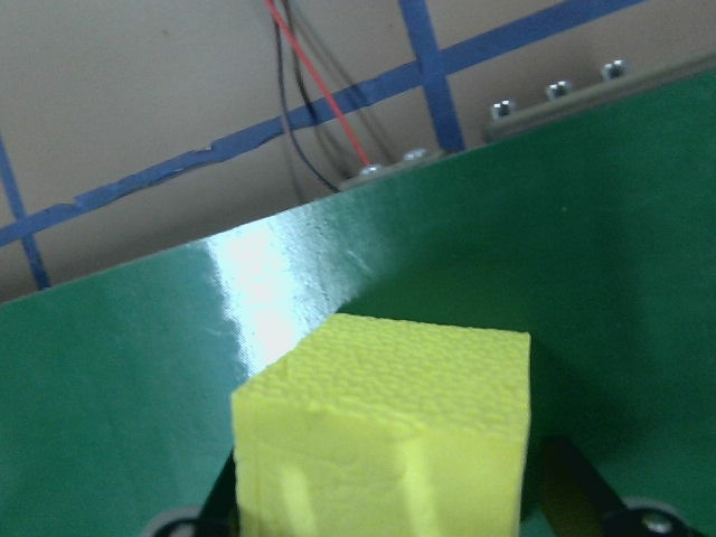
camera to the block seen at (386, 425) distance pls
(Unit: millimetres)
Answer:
106 mm
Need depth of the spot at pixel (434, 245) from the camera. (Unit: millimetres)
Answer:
145 mm
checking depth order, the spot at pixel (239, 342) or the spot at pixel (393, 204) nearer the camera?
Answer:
The spot at pixel (393, 204)
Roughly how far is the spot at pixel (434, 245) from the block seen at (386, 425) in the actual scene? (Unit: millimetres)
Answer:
57 mm
